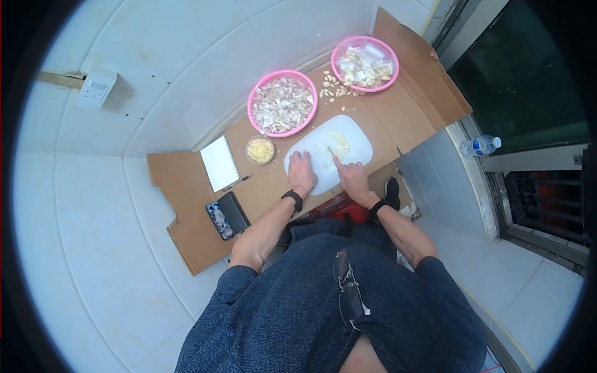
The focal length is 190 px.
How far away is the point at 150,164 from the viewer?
52.0 centimetres

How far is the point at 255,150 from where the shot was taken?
64.8 centimetres

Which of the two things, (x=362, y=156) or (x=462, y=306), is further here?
(x=362, y=156)

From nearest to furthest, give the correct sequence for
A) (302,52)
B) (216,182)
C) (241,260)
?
(241,260) → (302,52) → (216,182)

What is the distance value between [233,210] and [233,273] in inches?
17.87

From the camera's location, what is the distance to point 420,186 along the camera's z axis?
1.123 meters

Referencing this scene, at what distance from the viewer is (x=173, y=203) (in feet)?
1.839

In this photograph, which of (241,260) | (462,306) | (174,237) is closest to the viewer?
(462,306)

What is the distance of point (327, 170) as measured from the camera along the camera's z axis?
67.9 centimetres

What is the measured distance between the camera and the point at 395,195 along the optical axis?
1.305 meters

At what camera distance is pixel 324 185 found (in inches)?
26.85

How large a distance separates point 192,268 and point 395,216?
0.637 meters

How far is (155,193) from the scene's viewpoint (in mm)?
509

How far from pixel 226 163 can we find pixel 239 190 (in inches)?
5.10

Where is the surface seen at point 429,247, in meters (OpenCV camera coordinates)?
(0.294, 0.128, 0.365)

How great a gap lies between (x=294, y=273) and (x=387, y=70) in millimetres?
723

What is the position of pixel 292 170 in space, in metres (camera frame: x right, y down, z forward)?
(-0.037, -0.070, 0.612)

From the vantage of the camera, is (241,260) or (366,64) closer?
(241,260)

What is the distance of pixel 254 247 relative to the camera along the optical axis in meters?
0.393

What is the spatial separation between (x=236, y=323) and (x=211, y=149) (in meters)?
0.728

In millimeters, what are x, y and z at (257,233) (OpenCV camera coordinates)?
(-106, 93, 419)

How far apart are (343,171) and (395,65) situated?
460 millimetres
